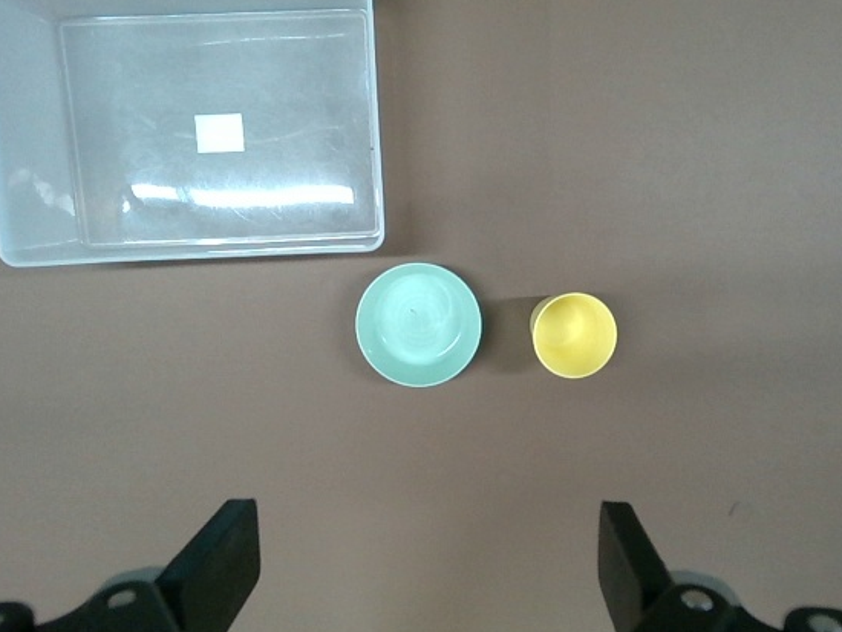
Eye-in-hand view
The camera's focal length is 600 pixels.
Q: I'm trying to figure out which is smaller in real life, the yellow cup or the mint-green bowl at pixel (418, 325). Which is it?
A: yellow cup
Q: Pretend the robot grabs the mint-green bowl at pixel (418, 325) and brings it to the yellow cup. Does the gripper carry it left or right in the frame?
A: right
